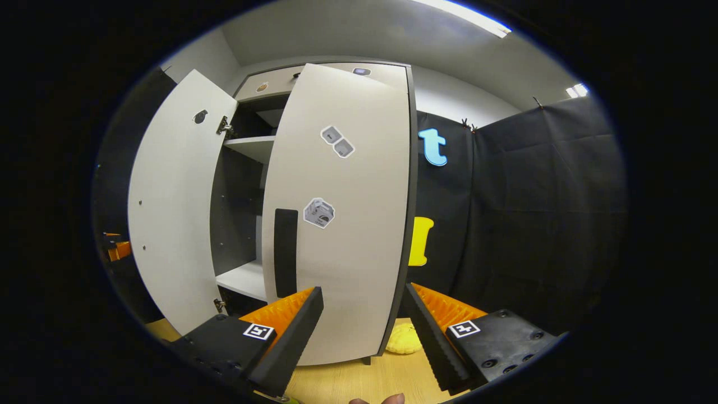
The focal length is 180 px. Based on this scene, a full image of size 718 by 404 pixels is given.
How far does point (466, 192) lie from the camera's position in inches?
40.91

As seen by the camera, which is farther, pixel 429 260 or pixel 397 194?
pixel 429 260

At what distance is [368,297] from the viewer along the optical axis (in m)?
0.34

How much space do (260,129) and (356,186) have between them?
1.660 ft

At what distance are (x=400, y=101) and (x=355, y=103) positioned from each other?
0.11 m

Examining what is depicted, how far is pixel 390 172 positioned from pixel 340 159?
10.2 centimetres

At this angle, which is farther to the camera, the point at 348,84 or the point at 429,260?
the point at 429,260

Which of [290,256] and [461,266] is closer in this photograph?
[290,256]

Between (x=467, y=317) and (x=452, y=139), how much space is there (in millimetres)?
1295

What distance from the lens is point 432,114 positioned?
42.10 inches

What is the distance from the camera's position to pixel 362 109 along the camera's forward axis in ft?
1.13

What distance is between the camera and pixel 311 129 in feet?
1.07

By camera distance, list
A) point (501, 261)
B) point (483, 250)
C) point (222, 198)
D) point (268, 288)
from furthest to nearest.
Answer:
1. point (483, 250)
2. point (501, 261)
3. point (222, 198)
4. point (268, 288)

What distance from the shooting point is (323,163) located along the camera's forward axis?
1.080 feet

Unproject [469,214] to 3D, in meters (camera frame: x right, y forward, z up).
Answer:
(0.716, 1.033, -0.057)

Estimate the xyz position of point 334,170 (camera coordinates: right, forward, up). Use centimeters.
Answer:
(-4.9, 33.2, 7.6)

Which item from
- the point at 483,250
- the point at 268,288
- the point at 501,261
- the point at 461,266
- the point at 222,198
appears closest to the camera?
the point at 268,288

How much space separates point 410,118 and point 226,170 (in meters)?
0.53

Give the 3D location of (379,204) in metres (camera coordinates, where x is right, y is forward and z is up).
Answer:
(0.036, 0.343, 0.004)

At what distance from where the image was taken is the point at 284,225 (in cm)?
31.7

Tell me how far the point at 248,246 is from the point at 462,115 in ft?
5.75

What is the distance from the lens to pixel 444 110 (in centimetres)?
114.2

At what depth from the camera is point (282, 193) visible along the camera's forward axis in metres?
0.32
